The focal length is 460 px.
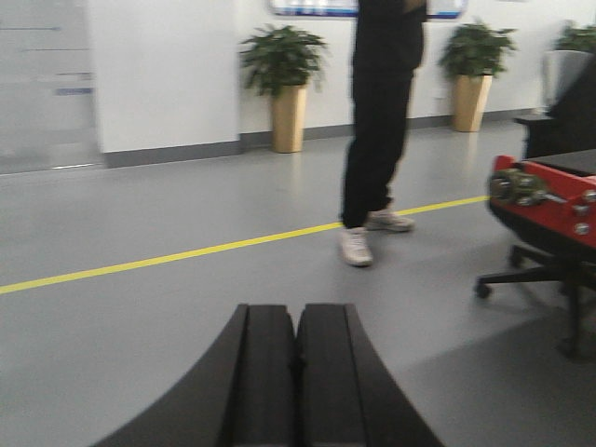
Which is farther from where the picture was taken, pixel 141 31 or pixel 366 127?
pixel 141 31

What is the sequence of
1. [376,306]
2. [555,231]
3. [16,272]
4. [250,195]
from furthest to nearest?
[250,195] > [16,272] > [376,306] > [555,231]

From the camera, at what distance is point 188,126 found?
3.588 meters

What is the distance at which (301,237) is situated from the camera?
2.322 m

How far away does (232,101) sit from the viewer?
141.41 inches

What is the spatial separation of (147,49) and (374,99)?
2.143 metres

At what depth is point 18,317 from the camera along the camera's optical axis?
1.696 m

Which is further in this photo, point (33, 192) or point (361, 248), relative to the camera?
point (33, 192)

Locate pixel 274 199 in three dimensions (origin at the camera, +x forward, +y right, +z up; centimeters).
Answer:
(281.6, -6.8, 2.5)

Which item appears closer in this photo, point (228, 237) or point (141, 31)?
point (228, 237)

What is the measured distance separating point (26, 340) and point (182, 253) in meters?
0.748

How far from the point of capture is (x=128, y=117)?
3443 mm

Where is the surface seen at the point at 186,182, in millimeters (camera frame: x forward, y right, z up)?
(3141, -673, 148)

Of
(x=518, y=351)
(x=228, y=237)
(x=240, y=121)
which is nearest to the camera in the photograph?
(x=518, y=351)

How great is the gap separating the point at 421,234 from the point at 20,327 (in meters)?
1.820

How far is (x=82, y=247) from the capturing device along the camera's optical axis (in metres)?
2.226

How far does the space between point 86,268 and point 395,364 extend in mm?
1362

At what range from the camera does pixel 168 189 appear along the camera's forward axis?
301.8 cm

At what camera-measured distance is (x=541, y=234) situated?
1.228 metres

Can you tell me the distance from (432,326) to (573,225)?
705 millimetres

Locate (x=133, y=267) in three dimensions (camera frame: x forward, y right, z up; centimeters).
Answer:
(203.5, -66.8, -28.2)

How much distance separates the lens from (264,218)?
2.552m

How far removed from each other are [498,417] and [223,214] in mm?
1716
